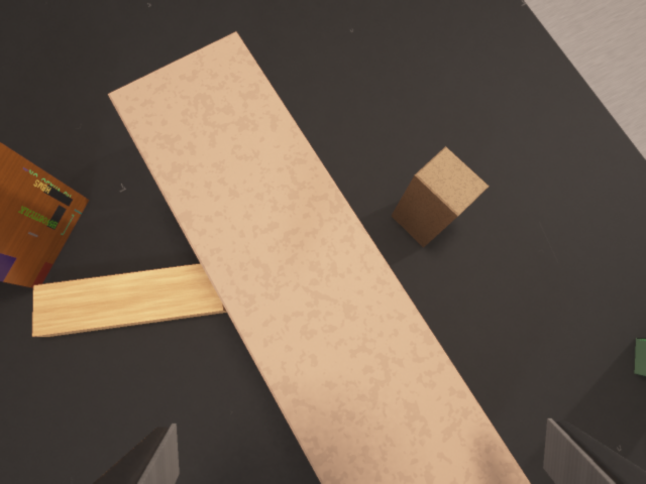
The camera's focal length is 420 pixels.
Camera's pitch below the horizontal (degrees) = 76 degrees
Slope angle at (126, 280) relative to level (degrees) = 0 degrees
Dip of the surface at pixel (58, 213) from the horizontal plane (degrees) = 90 degrees
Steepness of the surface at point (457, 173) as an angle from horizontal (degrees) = 0 degrees
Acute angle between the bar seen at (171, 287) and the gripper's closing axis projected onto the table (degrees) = 7 degrees
